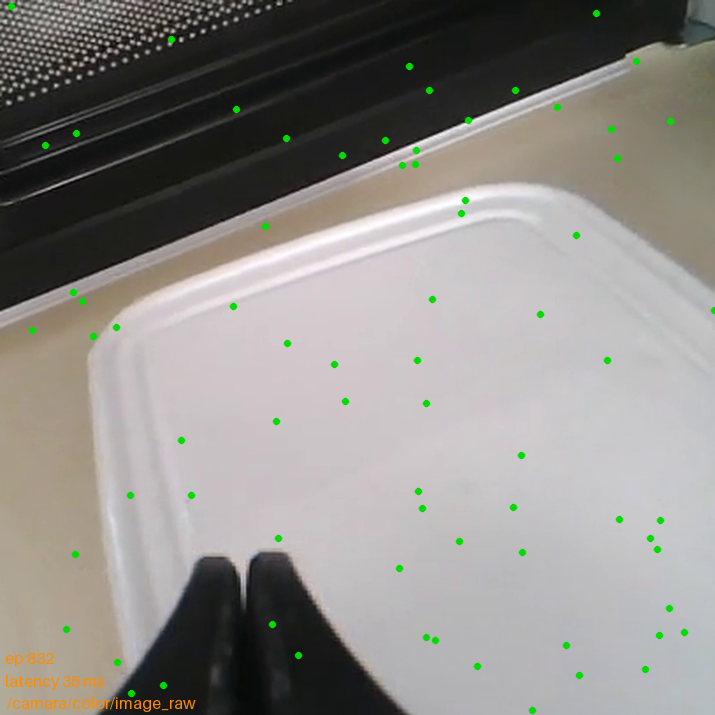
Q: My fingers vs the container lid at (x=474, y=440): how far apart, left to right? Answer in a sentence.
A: Measured sideways from the fingers, the position of the container lid at (x=474, y=440) is 69 mm right.
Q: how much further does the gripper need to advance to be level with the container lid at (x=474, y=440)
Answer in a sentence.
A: Depth-wise, along the approach, the container lid at (x=474, y=440) lies in front of the fingers by 125 mm.
